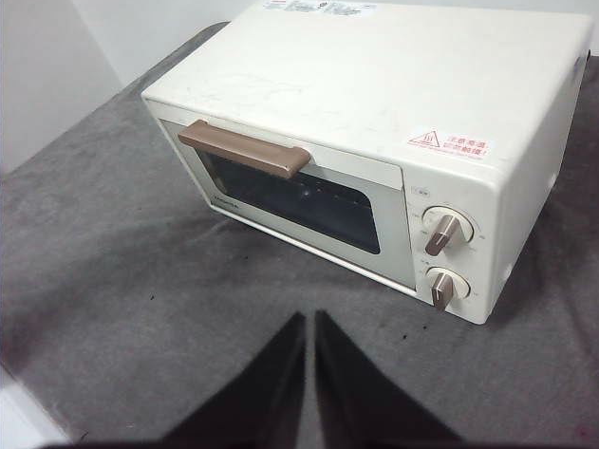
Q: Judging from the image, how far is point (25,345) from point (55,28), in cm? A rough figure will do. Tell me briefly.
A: The straight-line distance between point (25,345) and point (55,28) is 116 centimetres.
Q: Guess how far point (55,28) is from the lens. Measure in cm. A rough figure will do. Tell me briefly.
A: Point (55,28) is at a depth of 132 centimetres.
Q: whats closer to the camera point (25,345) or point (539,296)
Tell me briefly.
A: Comparing point (25,345) with point (539,296), the nearer to the camera is point (539,296).
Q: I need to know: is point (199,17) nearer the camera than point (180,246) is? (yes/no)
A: No
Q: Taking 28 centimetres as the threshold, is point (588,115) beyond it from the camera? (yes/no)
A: Yes
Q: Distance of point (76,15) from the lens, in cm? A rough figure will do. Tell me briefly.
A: Measured from the camera, point (76,15) is 136 centimetres away.
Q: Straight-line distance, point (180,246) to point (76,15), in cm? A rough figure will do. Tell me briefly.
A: The segment joining point (180,246) and point (76,15) has a length of 117 centimetres.
